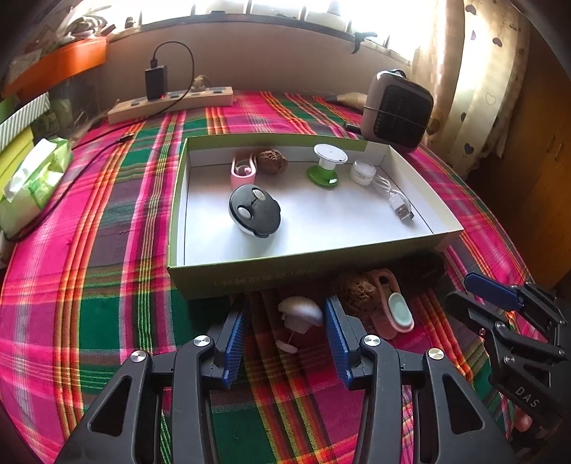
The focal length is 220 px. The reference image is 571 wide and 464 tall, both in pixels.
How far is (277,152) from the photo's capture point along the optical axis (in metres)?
0.193

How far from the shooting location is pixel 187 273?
0.097 meters

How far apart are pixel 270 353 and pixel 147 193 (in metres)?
0.172

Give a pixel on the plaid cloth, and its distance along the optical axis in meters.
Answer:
(107, 286), 0.113 meters

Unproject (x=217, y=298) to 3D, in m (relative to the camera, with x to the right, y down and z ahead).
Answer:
(-0.041, 0.034, 0.127)

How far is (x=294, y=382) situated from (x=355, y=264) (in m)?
0.081

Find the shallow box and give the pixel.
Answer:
(250, 275)

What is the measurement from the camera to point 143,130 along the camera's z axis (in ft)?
0.839

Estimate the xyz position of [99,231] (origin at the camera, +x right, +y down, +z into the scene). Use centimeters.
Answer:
(-15.7, -1.0, 13.7)

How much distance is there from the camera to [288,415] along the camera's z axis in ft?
0.294

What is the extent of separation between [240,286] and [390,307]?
3.49 inches

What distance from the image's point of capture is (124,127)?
0.265 m

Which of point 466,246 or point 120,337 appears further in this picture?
point 466,246

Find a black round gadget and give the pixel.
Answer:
(255, 211)

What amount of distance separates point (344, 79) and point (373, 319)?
2.096 feet

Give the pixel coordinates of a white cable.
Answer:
[400,203]

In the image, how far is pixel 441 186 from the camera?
11.40 inches

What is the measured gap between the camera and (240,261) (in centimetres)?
10.0

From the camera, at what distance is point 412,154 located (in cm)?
35.0

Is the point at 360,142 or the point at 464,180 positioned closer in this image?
the point at 360,142

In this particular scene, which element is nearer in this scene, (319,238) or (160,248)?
(160,248)
